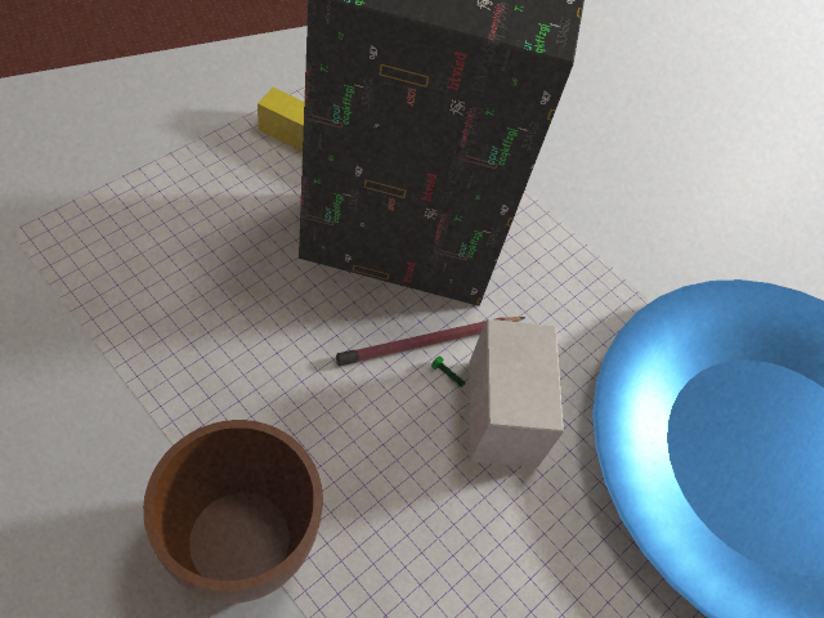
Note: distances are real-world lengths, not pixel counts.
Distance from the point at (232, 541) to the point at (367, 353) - 0.119 meters
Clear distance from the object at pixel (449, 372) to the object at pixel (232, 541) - 0.103 meters
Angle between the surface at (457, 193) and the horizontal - 90°
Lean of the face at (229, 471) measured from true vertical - 14°
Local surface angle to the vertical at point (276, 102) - 90°
